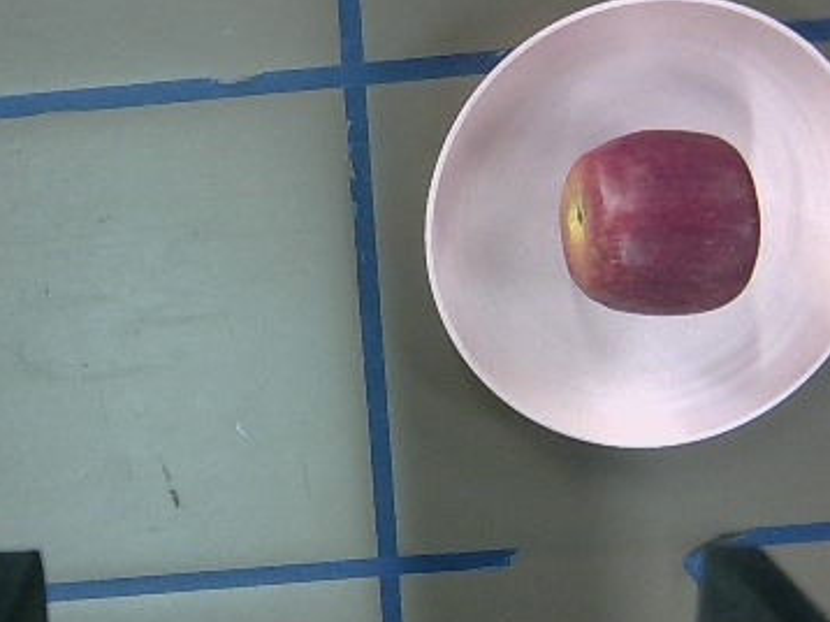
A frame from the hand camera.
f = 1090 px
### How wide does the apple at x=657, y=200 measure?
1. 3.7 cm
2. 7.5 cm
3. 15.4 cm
2. 7.5 cm

